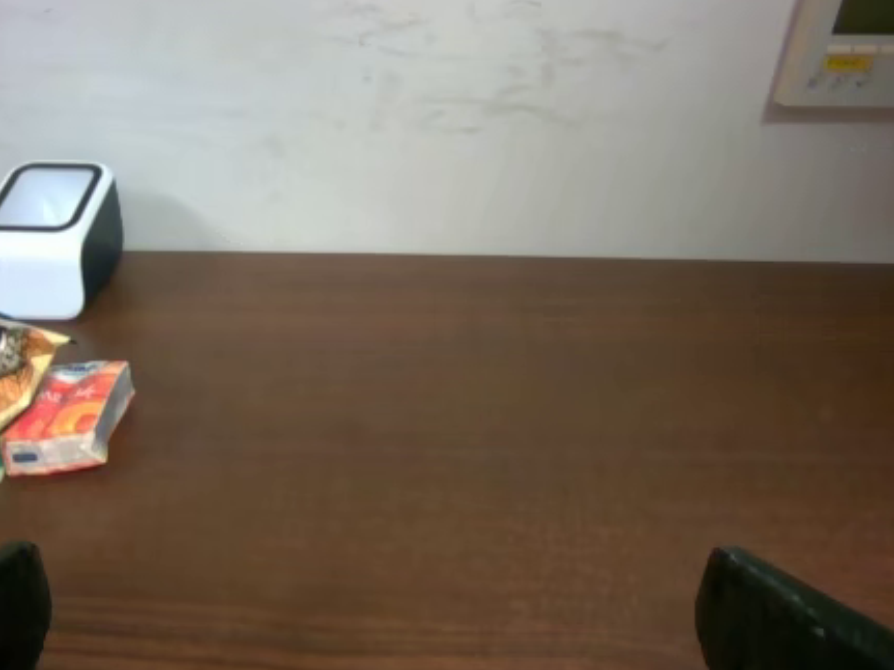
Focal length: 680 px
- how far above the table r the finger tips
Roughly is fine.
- 17 cm.
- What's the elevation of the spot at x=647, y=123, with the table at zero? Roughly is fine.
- 12 cm.
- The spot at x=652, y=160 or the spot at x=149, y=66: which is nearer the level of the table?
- The spot at x=652, y=160.
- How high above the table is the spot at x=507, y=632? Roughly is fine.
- 0 cm.
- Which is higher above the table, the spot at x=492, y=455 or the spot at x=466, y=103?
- The spot at x=466, y=103.
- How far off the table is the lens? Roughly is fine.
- 25 cm.
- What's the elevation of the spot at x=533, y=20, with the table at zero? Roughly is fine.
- 20 cm.
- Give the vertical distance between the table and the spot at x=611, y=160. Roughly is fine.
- 9 cm.
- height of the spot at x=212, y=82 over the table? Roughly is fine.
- 15 cm.
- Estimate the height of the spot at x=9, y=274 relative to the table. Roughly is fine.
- 4 cm.
